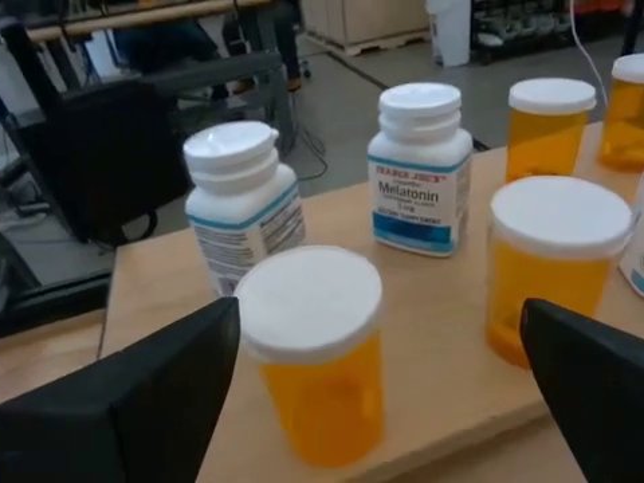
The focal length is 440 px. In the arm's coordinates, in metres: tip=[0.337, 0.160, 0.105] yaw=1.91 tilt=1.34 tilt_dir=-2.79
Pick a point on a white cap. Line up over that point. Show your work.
White cap: pixel (310, 293)
Spot straight below the gripper: (388, 474)
Offset right in the picture ≈ -0.021 m
Offset up in the picture ≈ 0.018 m
Picture right, in the arm's axes = (cos(yaw), sin(yaw)) = (cos(1.91), sin(1.91)) = (-0.333, 0.943)
Picture up, in the arm's axes = (-sin(yaw), cos(yaw)) = (-0.943, -0.333)
Move = offset right × picture right + offset up × picture up = -0.021 × (-0.333, 0.943) + 0.018 × (-0.943, -0.333) = (-0.010, -0.026) m
Goal = tip + move = (0.337, 0.160) + (-0.010, -0.026) = (0.327, 0.134) m
Distance to move = √((-0.010)² + (-0.026)²) = 0.028 m
Lined up before the move (within 0.02 m)? 0.028 ≥ 0.02, so no
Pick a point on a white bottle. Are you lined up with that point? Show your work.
White bottle: pixel (420, 148)
Spot straight below the gripper: (388, 474)
Offset right in the picture ≈ 0.024 m
Offset up in the picture ≈ 0.117 m
Picture right, in the arm's axes = (cos(yaw), sin(yaw)) = (cos(1.91), sin(1.91)) = (-0.333, 0.943)
Picture up, in the arm's axes = (-sin(yaw), cos(yaw)) = (-0.943, -0.333)
Move = offset right × picture right + offset up × picture up = 0.024 × (-0.333, 0.943) + 0.117 × (-0.943, -0.333) = (-0.118, -0.016) m
Goal = tip + move = (0.337, 0.160) + (-0.118, -0.016) = (0.219, 0.144) m
Distance to move = √((-0.118)² + (-0.016)²) = 0.119 m
Lined up (within 0.02 m)? 0.119 ≥ 0.02, so no
